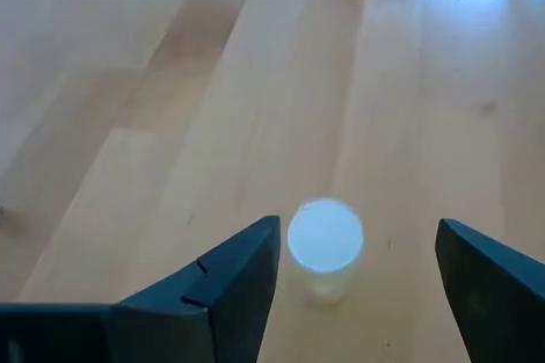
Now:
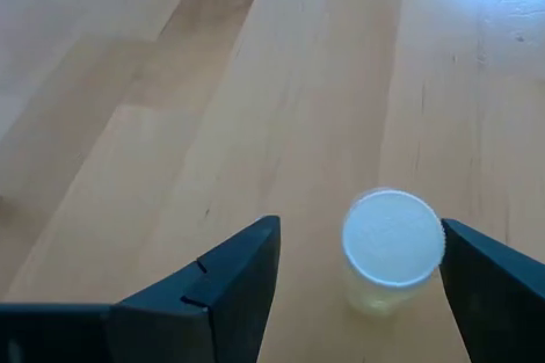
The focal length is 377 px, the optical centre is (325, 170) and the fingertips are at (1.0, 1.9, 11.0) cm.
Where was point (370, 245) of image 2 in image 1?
[307, 243]
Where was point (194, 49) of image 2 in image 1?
[177, 78]
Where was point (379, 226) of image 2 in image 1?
[312, 229]
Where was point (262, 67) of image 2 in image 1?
[237, 94]
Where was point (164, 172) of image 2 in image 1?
[152, 188]
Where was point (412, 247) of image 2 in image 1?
[334, 244]
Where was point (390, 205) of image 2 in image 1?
[319, 212]
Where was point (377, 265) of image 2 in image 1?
[315, 258]
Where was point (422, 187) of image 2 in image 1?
[367, 198]
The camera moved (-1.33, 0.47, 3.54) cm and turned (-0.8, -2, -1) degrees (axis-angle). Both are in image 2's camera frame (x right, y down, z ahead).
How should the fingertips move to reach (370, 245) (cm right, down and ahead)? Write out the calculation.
Match in image 1: (307, 243)
Lens distortion: small
Without the rotation = (307, 243) rotated by (0.8, 2, 1) degrees = (319, 237)
Parallax in x = 319 - 370 = -51 px
Pixels from centre = 319 - 325 = -6 px
Depth = (focal length * move right - pixels from centre * move ahead) / parallax = (377 * (-1.33) - (-6) * 3.54) / (-51) = (-501.41 - (-21.24)) / (-51) = -480.17 / (-51) = 9.4 cm
Right of the camera = (x - centre x) * depth / focal length = (370 - 325) * 9.4 / 377 = 1.1 cm
Down from the camera = (y - centre y) * depth / focal length = (245 - 170) * 9.4 / 377 = 1.9 cm
From the fingertips = (right, down, depth) - fingertips = (1.1, 1.9, 9.4) - (1.0, 1.9, 11.0) = (0.1, 0.0, -1.6) cm
Is that point where the fingertips would close? yes
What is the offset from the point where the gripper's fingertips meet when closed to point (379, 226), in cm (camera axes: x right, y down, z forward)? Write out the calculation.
Match in image 1: (312, 229)
Lens distortion: small
Without the rotation = (312, 229) rotated by (0.8, 2, 1) degrees = (324, 223)
Parallax in x = 324 - 379 = -55 px
Pixels from centre = 324 - 325 = -1 px
Depth = (focal length * move right - pixels from centre * move ahead) / parallax = (377 * (-1.33) - (-1) * 3.54) / (-55) = (-501.41 - (-3.54)) / (-55) = -497.87 / (-55) = 9.1 cm
Right of the camera = (x - centre x) * depth / focal length = (379 - 325) * 9.1 / 377 = 1.3 cm
Down from the camera = (y - centre y) * depth / focal length = (226 - 170) * 9.1 / 377 = 1.4 cm
From the fingertips = (right, down, depth) - fingertips = (1.3, 1.4, 9.1) - (1.0, 1.9, 11.0) = (0.3, -0.5, -1.9) cm
Is that point where the fingertips would close? maybe
